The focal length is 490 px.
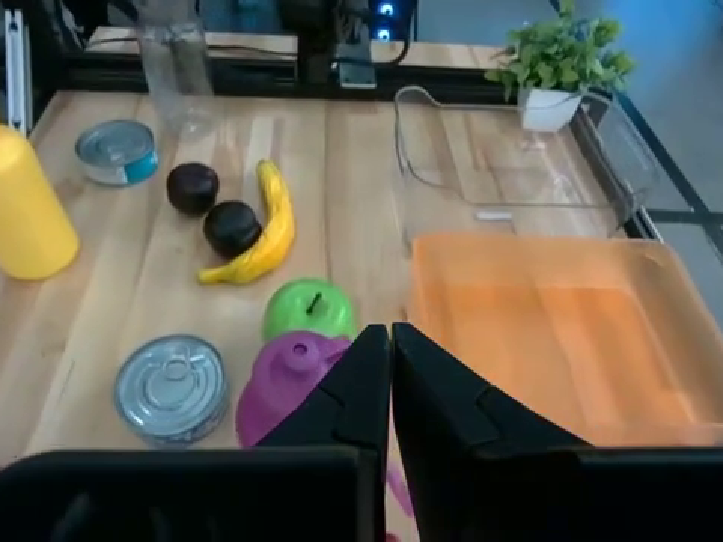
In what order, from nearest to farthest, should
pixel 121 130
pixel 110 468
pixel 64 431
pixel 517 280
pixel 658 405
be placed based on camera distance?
pixel 110 468 → pixel 64 431 → pixel 658 405 → pixel 517 280 → pixel 121 130

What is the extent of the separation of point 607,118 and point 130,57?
667 millimetres

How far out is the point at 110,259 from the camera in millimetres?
490

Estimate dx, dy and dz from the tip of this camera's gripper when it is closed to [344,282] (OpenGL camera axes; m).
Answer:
(-0.026, 0.006, -0.388)

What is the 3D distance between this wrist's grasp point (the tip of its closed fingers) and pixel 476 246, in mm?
377

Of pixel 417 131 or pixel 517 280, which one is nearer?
pixel 517 280

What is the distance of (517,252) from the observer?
479 millimetres

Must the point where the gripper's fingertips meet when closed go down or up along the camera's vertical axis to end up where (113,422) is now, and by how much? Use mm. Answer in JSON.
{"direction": "down", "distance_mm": 104}

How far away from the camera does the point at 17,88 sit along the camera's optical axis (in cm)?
58.7

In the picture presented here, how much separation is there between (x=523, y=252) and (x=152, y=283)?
0.363m

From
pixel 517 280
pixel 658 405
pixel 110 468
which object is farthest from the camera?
pixel 517 280

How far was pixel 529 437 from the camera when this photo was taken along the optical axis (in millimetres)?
61

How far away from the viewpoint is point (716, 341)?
42.3cm

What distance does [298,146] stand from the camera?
0.628m

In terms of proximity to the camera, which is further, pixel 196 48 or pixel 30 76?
pixel 30 76

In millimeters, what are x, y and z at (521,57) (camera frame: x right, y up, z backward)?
(203, 270, -619)

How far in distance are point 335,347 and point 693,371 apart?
0.377 metres

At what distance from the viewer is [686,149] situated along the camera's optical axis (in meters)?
2.197

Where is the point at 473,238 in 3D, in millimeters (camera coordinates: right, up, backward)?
(105, 31, -463)

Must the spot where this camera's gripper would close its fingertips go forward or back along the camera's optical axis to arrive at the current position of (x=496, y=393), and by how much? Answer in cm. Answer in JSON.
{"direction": "back", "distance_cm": 3.6}

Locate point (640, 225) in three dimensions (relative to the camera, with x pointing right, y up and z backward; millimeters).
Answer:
(323, 53, -570)

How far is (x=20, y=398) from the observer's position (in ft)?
1.290

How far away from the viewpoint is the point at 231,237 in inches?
18.63

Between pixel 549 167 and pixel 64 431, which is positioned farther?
pixel 549 167

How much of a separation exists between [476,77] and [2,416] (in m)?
0.720

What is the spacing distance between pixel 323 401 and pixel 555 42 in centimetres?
64.5

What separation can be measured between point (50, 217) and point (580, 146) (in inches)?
25.23
